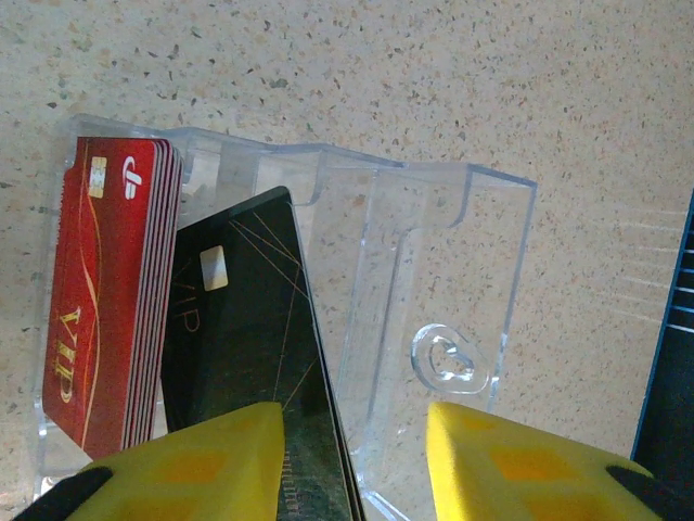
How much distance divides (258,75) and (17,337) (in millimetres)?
121

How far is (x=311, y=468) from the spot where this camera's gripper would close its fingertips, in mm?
14

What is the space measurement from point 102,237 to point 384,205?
0.403 feet

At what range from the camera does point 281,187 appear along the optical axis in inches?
4.12

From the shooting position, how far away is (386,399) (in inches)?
8.75

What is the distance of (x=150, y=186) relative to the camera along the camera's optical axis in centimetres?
10.0

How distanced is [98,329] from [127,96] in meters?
0.078

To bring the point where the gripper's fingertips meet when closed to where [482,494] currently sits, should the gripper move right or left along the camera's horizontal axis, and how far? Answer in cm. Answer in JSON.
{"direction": "right", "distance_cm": 1.7}

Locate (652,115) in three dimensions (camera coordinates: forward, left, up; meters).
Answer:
(0.318, -0.230, 0.113)

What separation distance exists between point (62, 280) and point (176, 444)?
8.2 centimetres

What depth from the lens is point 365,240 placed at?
198 millimetres

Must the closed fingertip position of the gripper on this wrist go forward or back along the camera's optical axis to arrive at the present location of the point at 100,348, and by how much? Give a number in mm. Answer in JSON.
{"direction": "forward", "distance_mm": 18}

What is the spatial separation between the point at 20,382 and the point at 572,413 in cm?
34.9

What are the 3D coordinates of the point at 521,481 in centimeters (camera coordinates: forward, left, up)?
(6.2, -2.5, -3.2)

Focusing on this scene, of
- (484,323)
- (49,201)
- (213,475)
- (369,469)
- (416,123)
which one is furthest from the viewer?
(484,323)

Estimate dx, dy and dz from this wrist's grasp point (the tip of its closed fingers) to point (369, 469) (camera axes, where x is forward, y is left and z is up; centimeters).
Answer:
(13.0, -1.0, -7.3)

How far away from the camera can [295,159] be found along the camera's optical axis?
0.568 feet

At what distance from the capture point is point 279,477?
0.089m

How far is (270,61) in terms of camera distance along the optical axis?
16.1cm

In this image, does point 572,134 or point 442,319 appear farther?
point 572,134

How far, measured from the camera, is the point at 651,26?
0.970 feet

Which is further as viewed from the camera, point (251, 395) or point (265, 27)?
point (265, 27)

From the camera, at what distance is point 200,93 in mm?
150

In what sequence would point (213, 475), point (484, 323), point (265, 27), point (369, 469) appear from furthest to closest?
point (484, 323)
point (369, 469)
point (265, 27)
point (213, 475)

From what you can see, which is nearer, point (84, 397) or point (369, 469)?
point (84, 397)

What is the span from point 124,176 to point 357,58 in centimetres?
11.6

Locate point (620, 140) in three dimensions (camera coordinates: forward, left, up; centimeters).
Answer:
(30.0, -19.5, 8.9)
